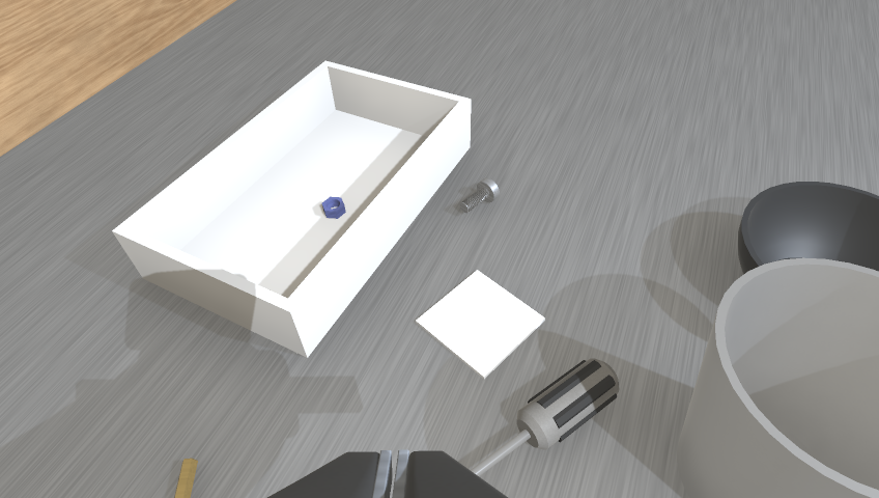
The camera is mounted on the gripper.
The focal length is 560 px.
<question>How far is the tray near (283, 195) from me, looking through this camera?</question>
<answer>Roughly 0.369 m.</answer>
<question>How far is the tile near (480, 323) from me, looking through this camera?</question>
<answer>Roughly 0.298 m.</answer>
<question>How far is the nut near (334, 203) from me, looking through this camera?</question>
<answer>Roughly 0.358 m.</answer>
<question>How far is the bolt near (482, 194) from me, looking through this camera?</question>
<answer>Roughly 0.355 m.</answer>
